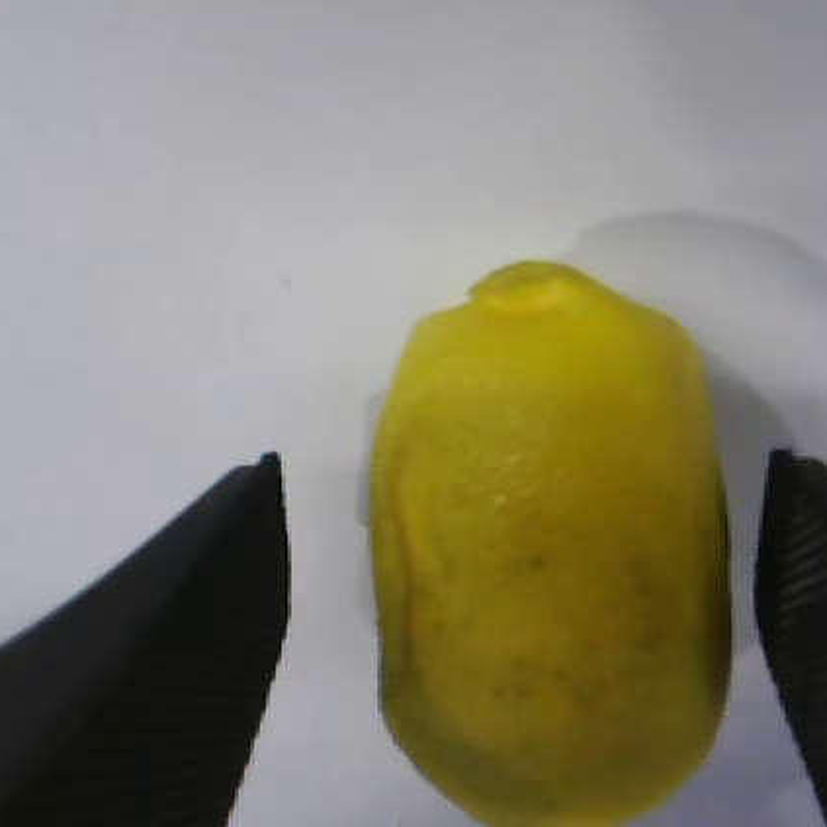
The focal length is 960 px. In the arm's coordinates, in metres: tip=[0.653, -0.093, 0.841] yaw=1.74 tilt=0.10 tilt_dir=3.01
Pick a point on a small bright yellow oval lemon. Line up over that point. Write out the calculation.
Small bright yellow oval lemon: pixel (546, 575)
Where the gripper would land: (521, 523)
Error right in the picture ≈ 0.001 m
Error up in the picture ≈ 0.008 m (as if seen from straight overhead; perspective puts the point's pixel below the landing spot)
Picture right, in the arm's axes = (cos(yaw), sin(yaw)) = (cos(1.74), sin(1.74)) = (-0.168, 0.986)
Picture up, in the arm's axes = (-sin(yaw), cos(yaw)) = (-0.986, -0.168)
Move = error right · picture right + error up · picture up = 0.001 · (-0.168, 0.986) + 0.008 · (-0.986, -0.168) = (-0.008, 0.000) m
New position = tip + move = (0.653, -0.093) + (-0.008, 0.000) = (0.645, -0.093) m
Distance to move = √((-0.008)² + 0.000²) = 0.008 m
Lined up already (within 0.02 m)? 0.008 < 0.02, so yes
